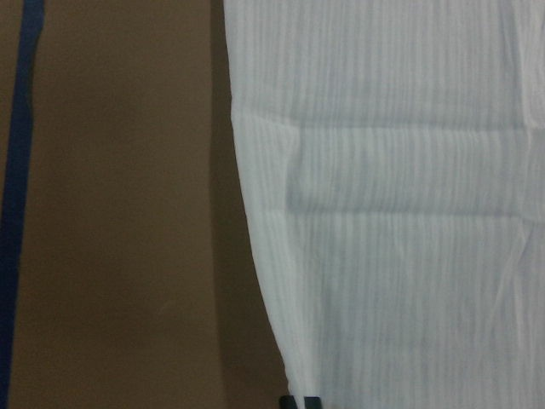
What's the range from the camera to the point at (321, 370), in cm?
17.2 cm
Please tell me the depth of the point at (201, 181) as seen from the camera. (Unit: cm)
17.8 cm
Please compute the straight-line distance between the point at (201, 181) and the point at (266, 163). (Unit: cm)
3.0 cm
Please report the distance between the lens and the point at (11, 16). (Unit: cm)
18.0 cm
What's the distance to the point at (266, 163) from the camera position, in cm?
17.9 cm
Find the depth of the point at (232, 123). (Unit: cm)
18.1 cm
